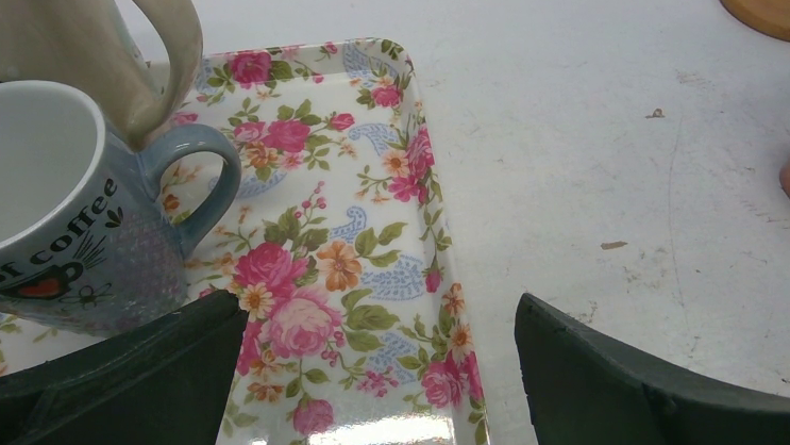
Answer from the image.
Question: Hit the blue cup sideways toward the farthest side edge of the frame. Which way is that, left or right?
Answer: right

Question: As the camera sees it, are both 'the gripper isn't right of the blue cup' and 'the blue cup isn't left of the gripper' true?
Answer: no

